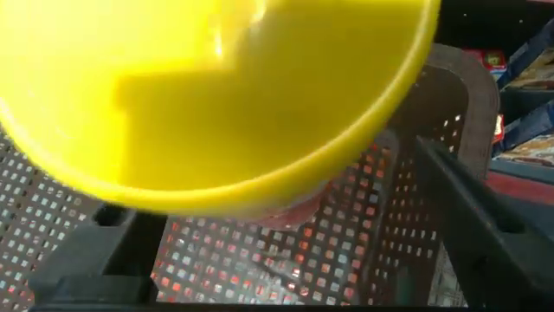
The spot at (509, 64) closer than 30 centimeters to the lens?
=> No
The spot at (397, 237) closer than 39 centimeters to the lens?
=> Yes
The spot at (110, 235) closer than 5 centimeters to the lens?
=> No
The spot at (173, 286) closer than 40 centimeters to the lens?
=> Yes
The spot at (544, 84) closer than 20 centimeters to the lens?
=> No
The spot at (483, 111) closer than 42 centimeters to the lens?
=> Yes
